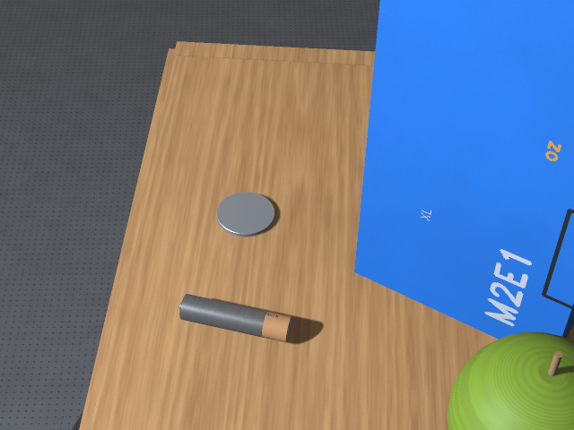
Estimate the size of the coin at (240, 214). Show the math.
Actual size: about 2.5 cm
Edge pixels: (217, 214), (274, 214)
Size in the image = 274 - 217 = 57 px
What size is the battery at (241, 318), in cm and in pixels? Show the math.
Actual size: about 4.5 cm
Edge pixels: (179, 305), (290, 329)
Size in the image = sqrt((290 - 179)^2 + (329 - 305)^2) = 114 px
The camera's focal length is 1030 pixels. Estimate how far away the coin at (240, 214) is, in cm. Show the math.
Distance = focal length * actual size / size in the image = 1030 * 2.5 / 57 = 45.2 cm
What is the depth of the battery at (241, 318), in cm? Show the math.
Distance = focal length * actual size / size in the image = 1030 * 4.5 / 114 = 40.7 cm
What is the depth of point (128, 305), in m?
0.418
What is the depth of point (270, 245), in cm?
44.1
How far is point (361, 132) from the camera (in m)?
0.492
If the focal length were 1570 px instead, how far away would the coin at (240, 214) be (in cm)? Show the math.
Distance = focal length * actual size / size in the image = 1570 * 2.5 / 57 = 68.9 cm
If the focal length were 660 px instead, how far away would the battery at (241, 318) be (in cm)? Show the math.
Distance = focal length * actual size / size in the image = 660 * 4.5 / 114 = 26.1 cm
